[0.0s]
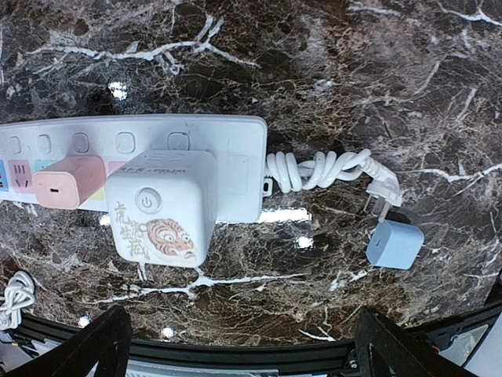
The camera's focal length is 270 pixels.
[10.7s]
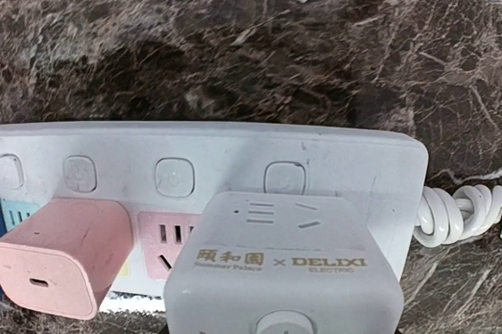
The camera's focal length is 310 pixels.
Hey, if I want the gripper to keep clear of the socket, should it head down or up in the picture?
down

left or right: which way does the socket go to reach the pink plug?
left

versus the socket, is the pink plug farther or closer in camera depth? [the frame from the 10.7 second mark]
closer

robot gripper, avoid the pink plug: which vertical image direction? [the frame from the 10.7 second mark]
down

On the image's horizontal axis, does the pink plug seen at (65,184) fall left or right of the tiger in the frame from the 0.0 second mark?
left

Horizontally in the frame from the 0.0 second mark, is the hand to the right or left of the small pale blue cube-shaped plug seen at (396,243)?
left

